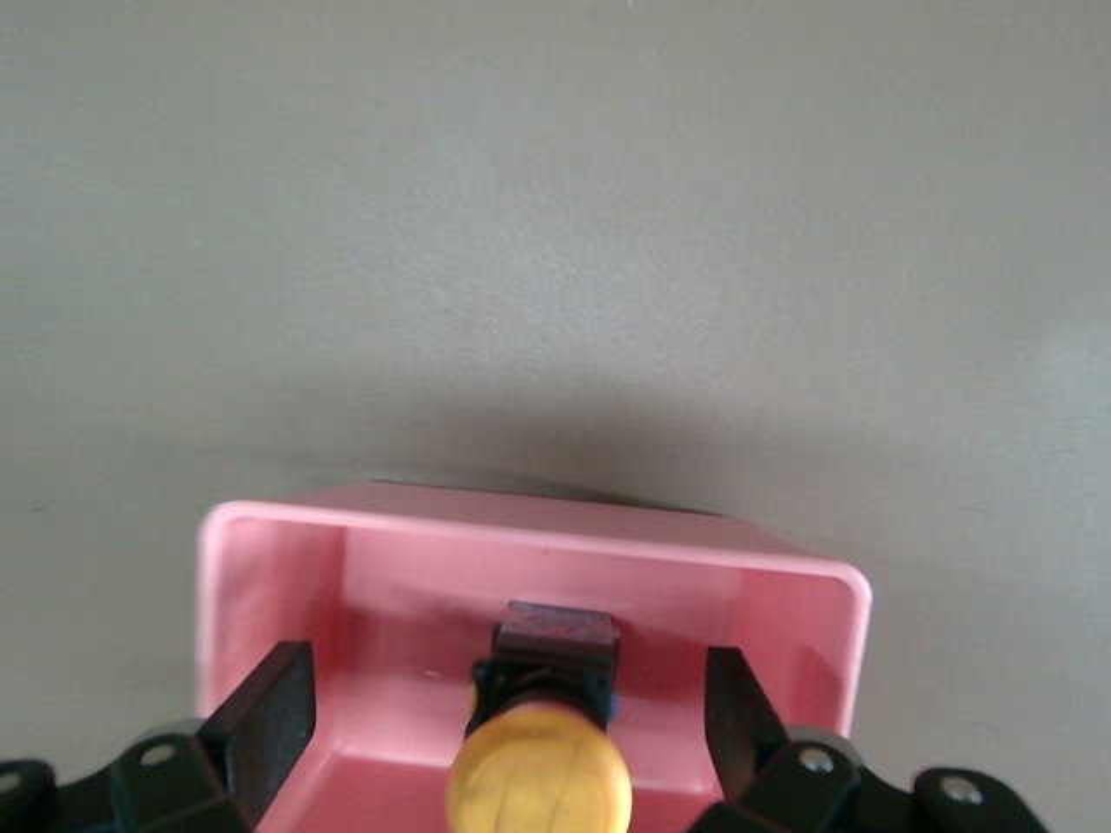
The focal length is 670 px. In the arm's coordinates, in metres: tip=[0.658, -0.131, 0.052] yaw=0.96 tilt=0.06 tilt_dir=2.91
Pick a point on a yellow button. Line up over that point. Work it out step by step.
Yellow button: pixel (539, 767)
Where the gripper would land: (515, 663)
Error right in the picture ≈ 0.008 m
Error up in the picture ≈ -0.006 m
Picture right, in the arm's axes = (cos(yaw), sin(yaw)) = (cos(0.96), sin(0.96)) = (0.574, 0.819)
Picture up, in the arm's axes = (-sin(yaw), cos(yaw)) = (-0.819, 0.574)
Move = error right * picture right + error up * picture up = 0.008 * (0.574, 0.819) + (-0.006) * (-0.819, 0.574) = (0.010, 0.003) m
New position = tip + move = (0.658, -0.131) + (0.010, 0.003) = (0.668, -0.128) m
Length of the move = sqrt(0.010^2 + 0.003^2) = 0.010 m
Lined up already (within 0.02 m)? 0.010 < 0.02, so yes
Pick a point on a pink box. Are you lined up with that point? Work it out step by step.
Pink box: pixel (391, 573)
Where the gripper would land: (515, 663)
Error right in the picture ≈ -0.044 m
Error up in the picture ≈ 0.008 m
Picture right, in the arm's axes = (cos(yaw), sin(yaw)) = (cos(0.96), sin(0.96)) = (0.574, 0.819)
Picture up, in the arm's axes = (-sin(yaw), cos(yaw)) = (-0.819, 0.574)
Move = error right * picture right + error up * picture up = -0.044 * (0.574, 0.819) + 0.008 * (-0.819, 0.574) = (-0.032, -0.031) m
New position = tip + move = (0.658, -0.131) + (-0.032, -0.031) = (0.626, -0.162) m
Length of the move = sqrt((-0.032)^2 + (-0.031)^2) = 0.045 m
Lined up (within 0.02 m)? 0.045 >= 0.02, so no
